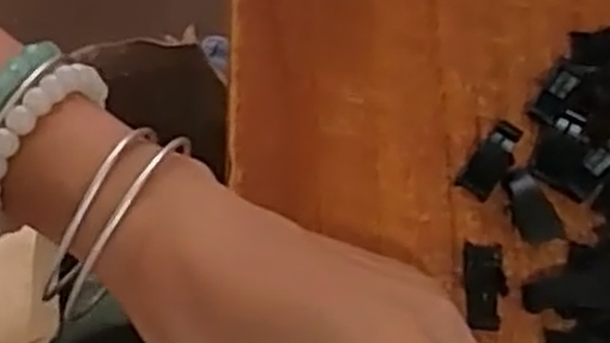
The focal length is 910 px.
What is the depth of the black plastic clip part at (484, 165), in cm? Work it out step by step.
Edge pixels: (513, 124), (470, 192)
True size ≈ 2.6 cm
Size in the image = √((513 − 470)² + (192 − 124)²) = 80 px
Depth = focal length × true size ÷ size in the image = 910 × 2.6 ÷ 80 = 29.6 cm
